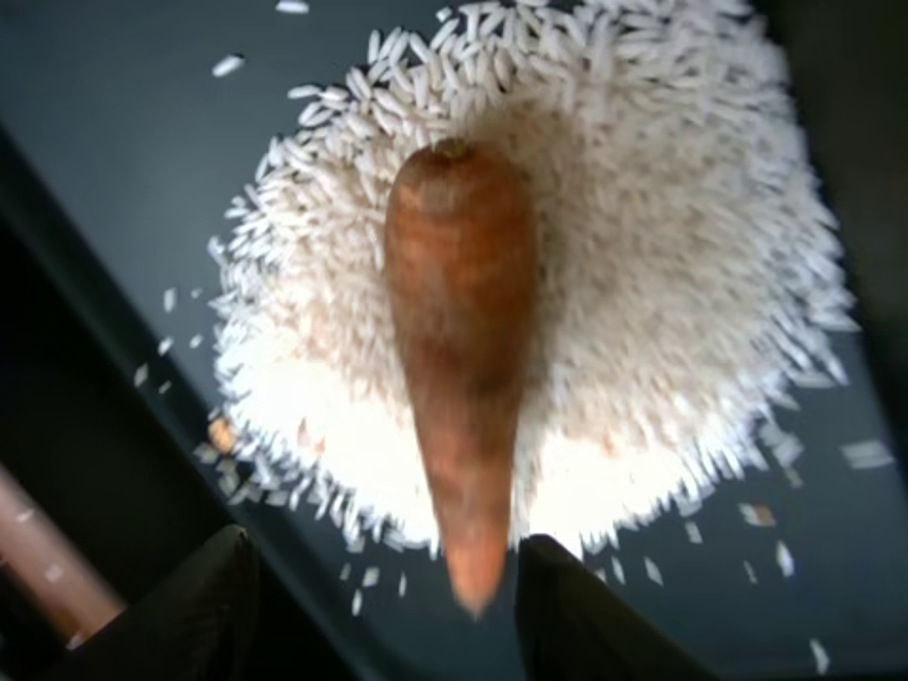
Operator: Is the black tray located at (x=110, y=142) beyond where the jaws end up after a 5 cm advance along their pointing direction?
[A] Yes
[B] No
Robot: A
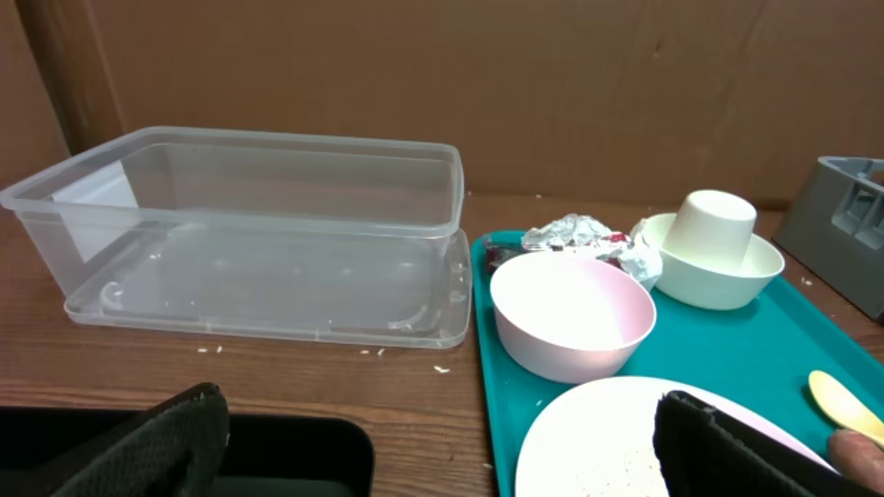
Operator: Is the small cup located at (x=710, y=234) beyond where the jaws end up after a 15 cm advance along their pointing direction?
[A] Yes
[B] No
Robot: A
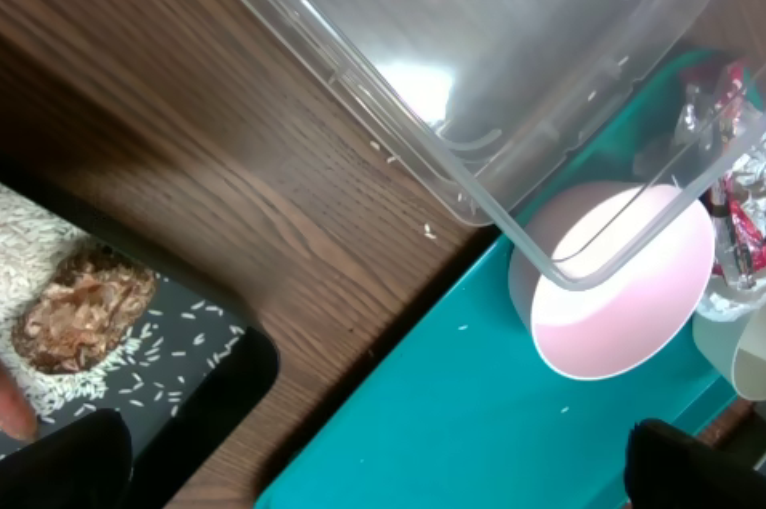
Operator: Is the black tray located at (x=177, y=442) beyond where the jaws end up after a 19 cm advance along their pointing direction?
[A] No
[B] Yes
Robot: A
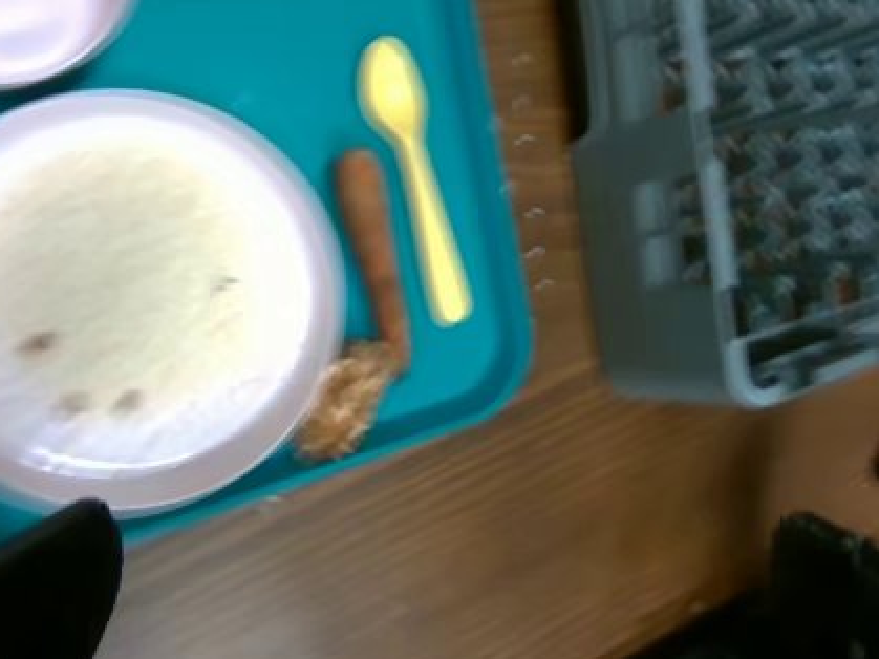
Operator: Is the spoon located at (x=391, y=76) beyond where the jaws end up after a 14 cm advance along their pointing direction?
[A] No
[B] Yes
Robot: B
